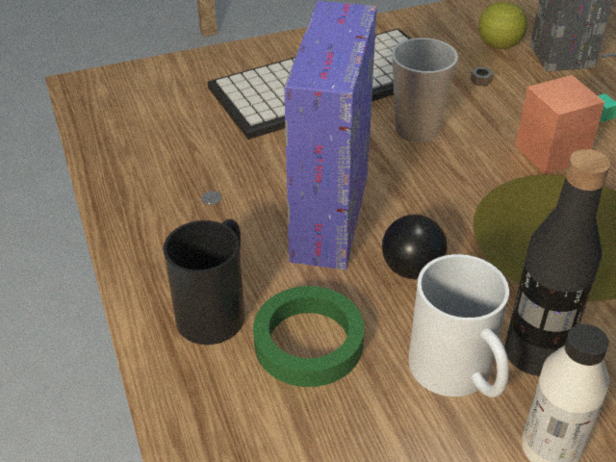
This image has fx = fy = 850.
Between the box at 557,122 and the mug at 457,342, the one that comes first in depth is the mug.
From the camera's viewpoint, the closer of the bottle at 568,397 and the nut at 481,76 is the bottle.
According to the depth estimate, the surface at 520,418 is 75.4 cm from the camera.
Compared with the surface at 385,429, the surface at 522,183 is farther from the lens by 21.9 cm.
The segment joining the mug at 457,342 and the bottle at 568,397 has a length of 10.7 cm.
